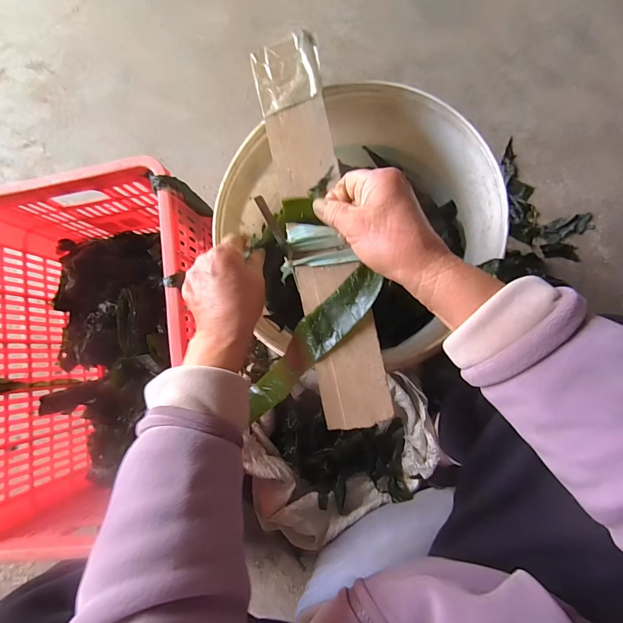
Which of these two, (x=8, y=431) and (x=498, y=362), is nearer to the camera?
(x=498, y=362)

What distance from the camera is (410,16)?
0.778m

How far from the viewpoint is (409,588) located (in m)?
0.258

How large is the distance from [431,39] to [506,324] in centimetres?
81.8

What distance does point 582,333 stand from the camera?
21.0cm

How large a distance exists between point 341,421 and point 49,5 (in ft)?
4.187

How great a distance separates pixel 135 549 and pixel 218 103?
2.858 ft

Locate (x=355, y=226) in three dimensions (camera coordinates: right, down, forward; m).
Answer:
(0.033, -0.063, 0.264)

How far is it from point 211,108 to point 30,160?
1.540 feet

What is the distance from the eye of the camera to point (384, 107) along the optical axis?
40.4 cm

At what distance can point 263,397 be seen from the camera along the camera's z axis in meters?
0.402

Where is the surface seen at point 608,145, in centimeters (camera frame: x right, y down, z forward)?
(57.7, -32.2, 68.8)

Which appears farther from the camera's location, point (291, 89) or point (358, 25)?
point (358, 25)

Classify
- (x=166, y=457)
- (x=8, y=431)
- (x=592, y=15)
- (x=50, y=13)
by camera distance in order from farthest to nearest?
(x=50, y=13) > (x=592, y=15) > (x=8, y=431) > (x=166, y=457)

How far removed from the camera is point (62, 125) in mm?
863

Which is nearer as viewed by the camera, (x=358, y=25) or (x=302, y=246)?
(x=302, y=246)

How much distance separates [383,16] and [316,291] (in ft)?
2.624

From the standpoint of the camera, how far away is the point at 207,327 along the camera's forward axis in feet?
1.010

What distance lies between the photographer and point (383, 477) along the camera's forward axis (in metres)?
0.589

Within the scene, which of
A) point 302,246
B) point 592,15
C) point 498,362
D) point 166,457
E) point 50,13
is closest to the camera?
point 498,362

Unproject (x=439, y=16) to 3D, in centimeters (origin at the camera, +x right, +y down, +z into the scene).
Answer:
(27.7, -63.9, 76.8)

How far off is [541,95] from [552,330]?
0.752m

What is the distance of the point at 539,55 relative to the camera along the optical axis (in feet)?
2.417
